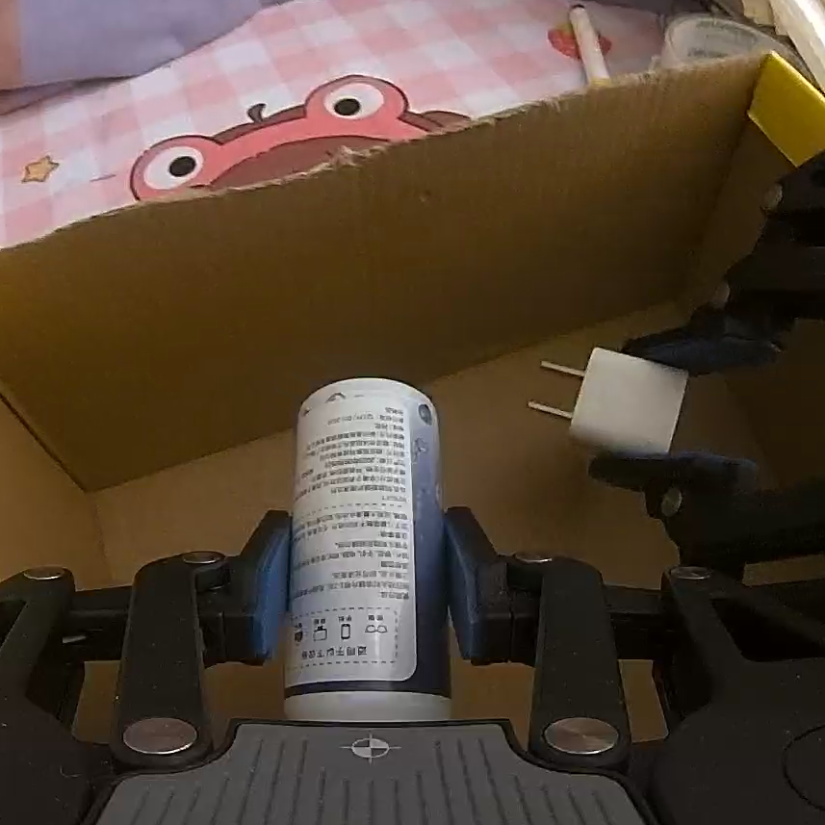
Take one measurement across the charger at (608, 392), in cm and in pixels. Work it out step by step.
Actual size ≈ 2.6 cm
Endpoints: (593, 447), (619, 354)
Size in pixels = √((619 − 593)² + (447 − 354)²) = 97 px
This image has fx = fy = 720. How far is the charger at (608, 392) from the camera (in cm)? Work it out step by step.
Depth = focal length × actual size ÷ size in pixels = 720 × 2.6 ÷ 97 = 19.3 cm
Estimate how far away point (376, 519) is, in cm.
13.0
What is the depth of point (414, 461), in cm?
13.9
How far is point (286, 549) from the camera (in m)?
0.131
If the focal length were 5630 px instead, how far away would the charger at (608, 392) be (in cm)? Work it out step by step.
Depth = focal length × actual size ÷ size in pixels = 5630 × 2.6 ÷ 97 = 150.9 cm
